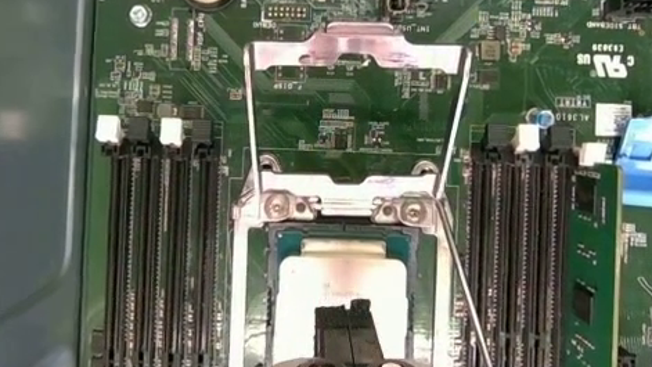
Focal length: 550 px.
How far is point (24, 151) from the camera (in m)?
0.15
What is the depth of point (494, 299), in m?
0.19
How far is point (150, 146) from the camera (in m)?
0.18
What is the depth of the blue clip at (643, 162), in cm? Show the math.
True size: about 3.0 cm
Edge pixels: (638, 205), (649, 118)
Size in pixels = sqrt((649 - 638)^2 + (205 - 118)^2) = 88 px
Depth = focal length * true size / size in pixels = 550 * 3.0 / 88 = 18.8 cm
